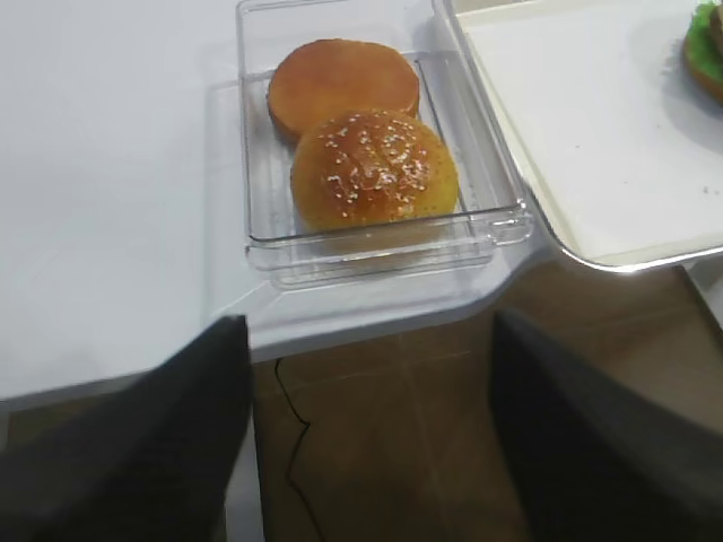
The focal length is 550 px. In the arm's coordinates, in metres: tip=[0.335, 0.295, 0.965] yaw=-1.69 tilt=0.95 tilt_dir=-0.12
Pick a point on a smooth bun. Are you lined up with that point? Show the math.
Smooth bun: at (342, 86)
Spot straight below the gripper: (364, 489)
Offset right in the picture: about -0.010 m
Offset up in the picture: about 0.229 m
Picture right, in the arm's axes = (cos(yaw), sin(yaw)) = (cos(-1.69), sin(-1.69)) = (-0.119, -0.993)
Picture up, in the arm's axes = (-sin(yaw), cos(yaw)) = (0.993, -0.119)
Move = offset right * picture right + offset up * picture up = -0.010 * (-0.119, -0.993) + 0.229 * (0.993, -0.119) = (0.229, -0.017) m
New position = tip + move = (0.335, 0.295) + (0.229, -0.017) = (0.564, 0.278) m
Length of the move = sqrt(0.229^2 + (-0.017)^2) = 0.230 m
Lined up (within 0.02 m)? 0.230 >= 0.02, so no
